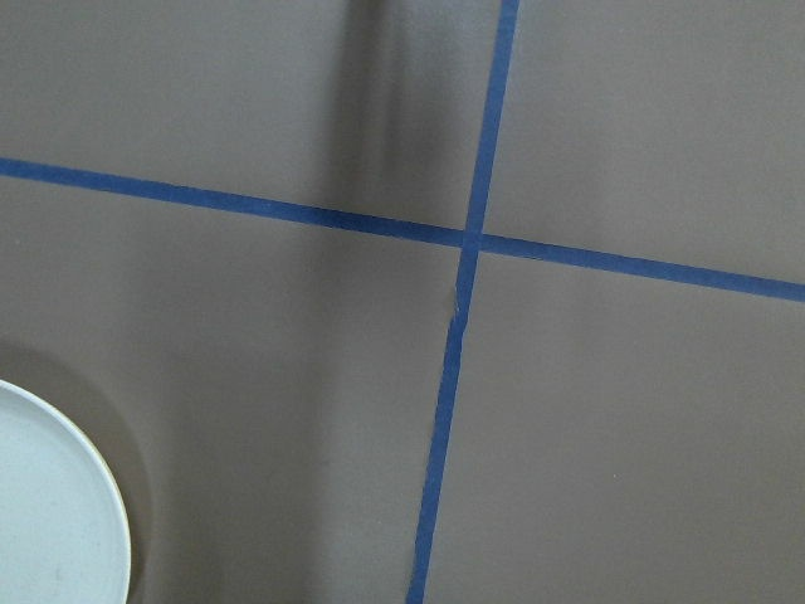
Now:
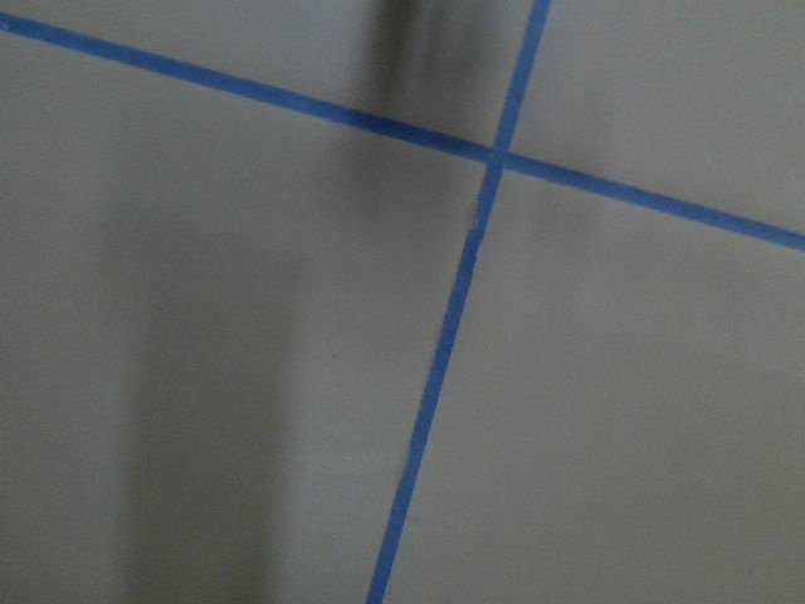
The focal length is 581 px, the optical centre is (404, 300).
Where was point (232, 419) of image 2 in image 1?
[223, 540]
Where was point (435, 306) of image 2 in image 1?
[424, 400]
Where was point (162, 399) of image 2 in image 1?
[150, 526]
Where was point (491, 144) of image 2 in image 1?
[463, 227]
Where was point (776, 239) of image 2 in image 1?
[776, 292]
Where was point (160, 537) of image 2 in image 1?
out of view
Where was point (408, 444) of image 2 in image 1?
[410, 549]
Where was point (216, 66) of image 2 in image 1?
[176, 180]
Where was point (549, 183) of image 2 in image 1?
[527, 260]
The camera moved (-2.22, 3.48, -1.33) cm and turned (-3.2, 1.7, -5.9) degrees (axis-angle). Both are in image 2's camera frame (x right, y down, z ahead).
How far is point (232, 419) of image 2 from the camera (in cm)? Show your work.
Same point in image 1: (223, 540)
Lens distortion: small
Corrected for the turn = (223, 540) rotated by (3.2, -1.7, 5.9) degrees = (186, 485)
Parallax in y = 485 - 419 = 66 px
Pixels from centre = 485 - 300 = 185 px
Depth = (focal length * move down - pixels from centre * move ahead) / parallax = (581 * 3.48 - 185 * (-1.33)) / 66 = (2021.88 - (-246.05)) / 66 = 2267.93 / 66 = 34.4 cm
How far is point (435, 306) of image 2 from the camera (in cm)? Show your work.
Same point in image 1: (424, 400)
Lens distortion: small
Corrected for the turn = (424, 400) rotated by (3.2, -1.7, 5.9) degrees = (398, 368)
Parallax in y = 368 - 306 = 62 px
Pixels from centre = 368 - 300 = 68 px
Depth = (focal length * move down - pixels from centre * move ahead) / parallax = (581 * 3.48 - 68 * (-1.33)) / 62 = (2021.88 - (-90.44)) / 62 = 2112.32 / 62 = 34.1 cm
